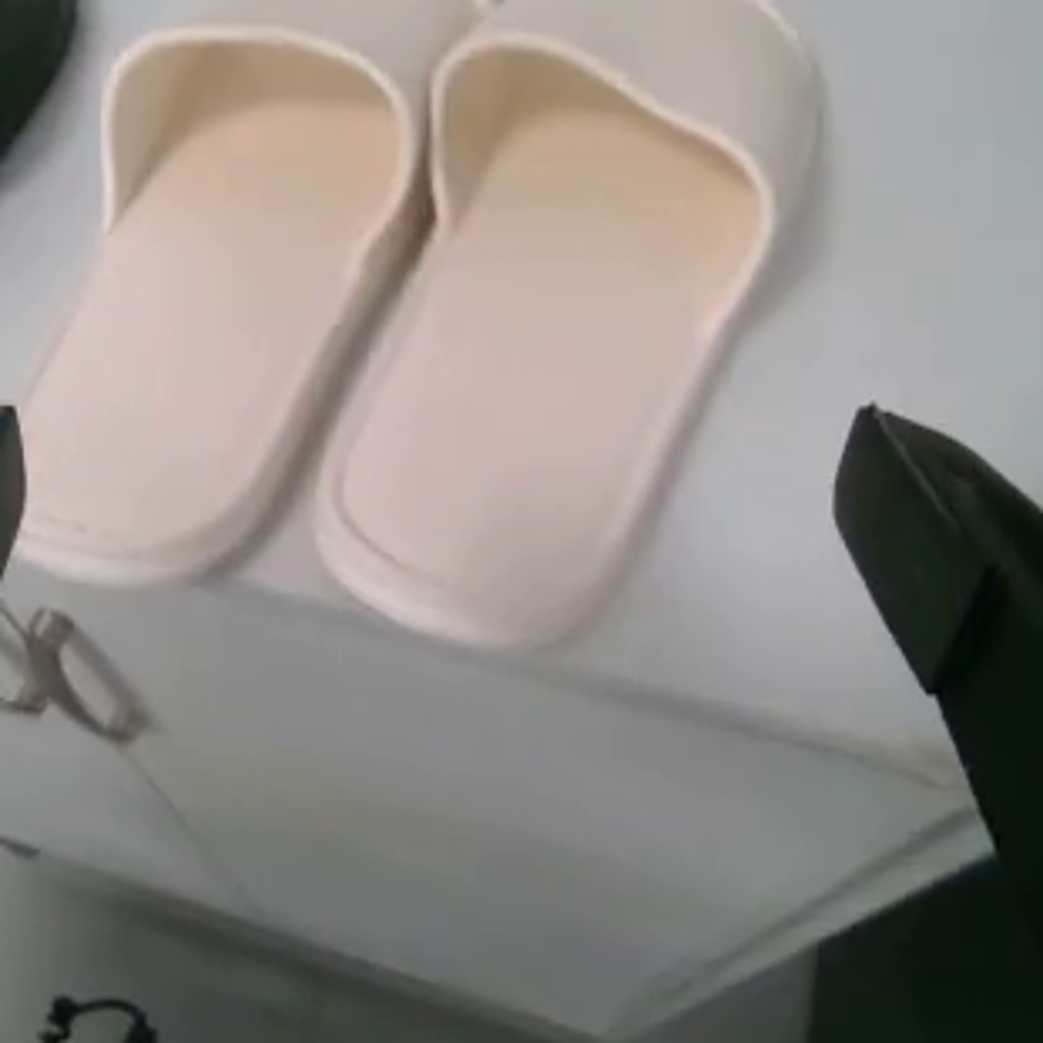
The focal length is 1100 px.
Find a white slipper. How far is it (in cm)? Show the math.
Location: (538, 296)
Edges: (436, 233), (711, 365)
Size in pixels = √((711 - 436)² + (365 - 233)²) = 305 px
Actual size ≈ 9.6 cm
Distance = focal length · actual size / size in pixels = 1100 · 9.6 / 305 = 34.6 cm
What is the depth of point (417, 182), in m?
0.36
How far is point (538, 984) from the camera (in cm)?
74.2
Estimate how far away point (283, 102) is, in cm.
36.9
